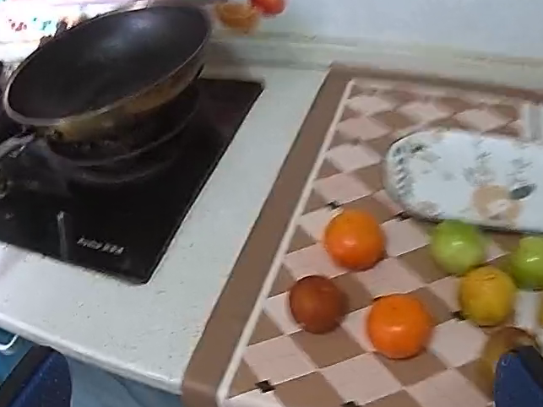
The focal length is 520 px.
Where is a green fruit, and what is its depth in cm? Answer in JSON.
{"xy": [456, 243], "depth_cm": 49.5}
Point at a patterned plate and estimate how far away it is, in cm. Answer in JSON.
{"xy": [494, 182], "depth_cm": 59.9}
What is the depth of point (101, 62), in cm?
76.0
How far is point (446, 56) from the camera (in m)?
0.748
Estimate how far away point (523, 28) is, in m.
0.675
